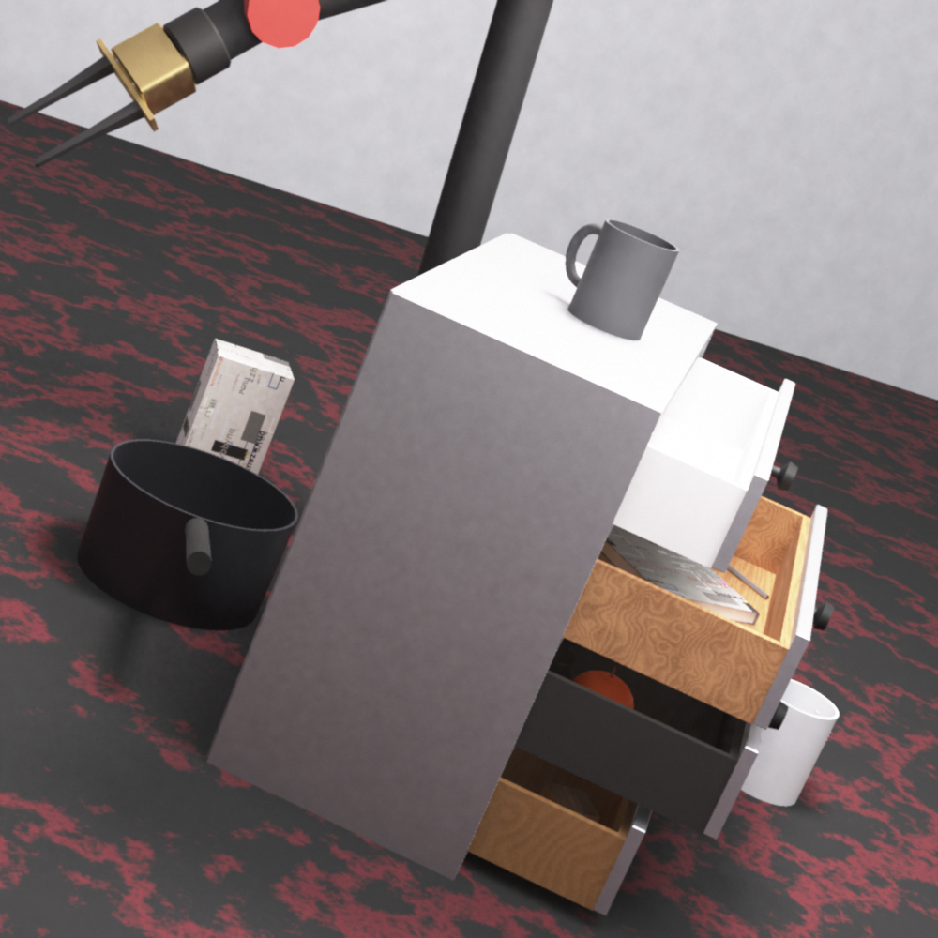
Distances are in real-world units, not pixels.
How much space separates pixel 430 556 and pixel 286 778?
0.239 metres

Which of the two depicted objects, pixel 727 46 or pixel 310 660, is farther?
pixel 727 46

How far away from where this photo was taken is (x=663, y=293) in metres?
4.639

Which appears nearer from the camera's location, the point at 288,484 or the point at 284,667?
the point at 284,667

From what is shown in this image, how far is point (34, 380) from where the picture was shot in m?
2.431

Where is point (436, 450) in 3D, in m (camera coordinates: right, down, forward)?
(-0.026, -0.015, 1.579)

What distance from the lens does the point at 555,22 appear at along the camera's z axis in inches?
168.25

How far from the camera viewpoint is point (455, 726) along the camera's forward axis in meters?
1.626

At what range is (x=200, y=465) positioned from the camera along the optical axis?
6.789 feet

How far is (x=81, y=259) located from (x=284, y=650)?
5.098ft

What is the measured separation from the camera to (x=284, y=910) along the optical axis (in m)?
1.507

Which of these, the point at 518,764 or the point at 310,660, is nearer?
the point at 310,660

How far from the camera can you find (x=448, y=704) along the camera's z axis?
1.623 meters

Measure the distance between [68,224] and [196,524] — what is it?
1.507 metres

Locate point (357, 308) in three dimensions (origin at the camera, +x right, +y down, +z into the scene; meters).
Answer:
(-0.198, -0.287, 3.471)

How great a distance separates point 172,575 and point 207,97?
2.371 metres

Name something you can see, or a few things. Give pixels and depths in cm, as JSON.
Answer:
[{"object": "pot", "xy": [157, 533], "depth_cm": 188.9}, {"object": "mug", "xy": [619, 277], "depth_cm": 173.7}]

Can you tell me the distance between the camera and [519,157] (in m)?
4.374
